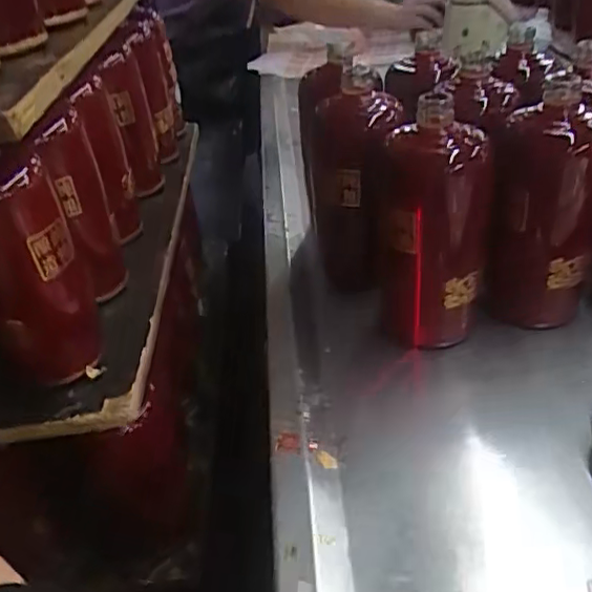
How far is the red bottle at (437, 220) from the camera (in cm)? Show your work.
Opposite edges: (437, 91), (437, 349)
True size: about 19.7 cm
Size in pixels = 349 - 91 = 258 px
Focal length: about 640 px
Distance from the camera = focal length * true size / size in pixels = 640 * 19.7 / 258 = 48.9 cm
